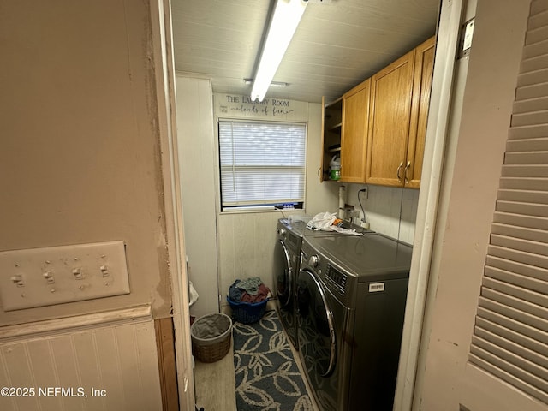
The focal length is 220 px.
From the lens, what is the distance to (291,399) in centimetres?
154

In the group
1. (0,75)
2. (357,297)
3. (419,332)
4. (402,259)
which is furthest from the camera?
(402,259)

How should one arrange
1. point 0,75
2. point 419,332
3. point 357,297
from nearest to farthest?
point 0,75 < point 419,332 < point 357,297

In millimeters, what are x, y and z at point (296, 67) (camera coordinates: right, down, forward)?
(177, -1079, 1689)

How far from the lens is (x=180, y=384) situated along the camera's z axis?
663mm

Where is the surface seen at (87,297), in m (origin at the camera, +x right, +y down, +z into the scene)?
(-0.48, 0.24, 0.55)

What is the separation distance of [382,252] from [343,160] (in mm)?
940

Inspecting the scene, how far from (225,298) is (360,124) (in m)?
2.33

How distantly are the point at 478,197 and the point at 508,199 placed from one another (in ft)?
0.17

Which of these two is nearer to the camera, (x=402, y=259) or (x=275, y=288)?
(x=402, y=259)

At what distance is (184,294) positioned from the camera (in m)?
0.63

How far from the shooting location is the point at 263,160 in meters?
2.54

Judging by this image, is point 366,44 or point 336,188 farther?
point 336,188

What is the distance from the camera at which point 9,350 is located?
20.6 inches

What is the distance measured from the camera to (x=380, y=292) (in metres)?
1.07

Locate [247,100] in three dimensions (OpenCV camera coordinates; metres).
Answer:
(-0.29, -1.14, 2.36)

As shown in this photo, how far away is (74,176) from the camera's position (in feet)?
1.69

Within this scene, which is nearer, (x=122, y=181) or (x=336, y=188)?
(x=122, y=181)

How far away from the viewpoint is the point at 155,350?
0.61 meters

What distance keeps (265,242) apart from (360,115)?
166cm

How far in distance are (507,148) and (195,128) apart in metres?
1.98

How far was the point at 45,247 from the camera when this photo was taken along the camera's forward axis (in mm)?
516

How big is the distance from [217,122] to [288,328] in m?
2.20
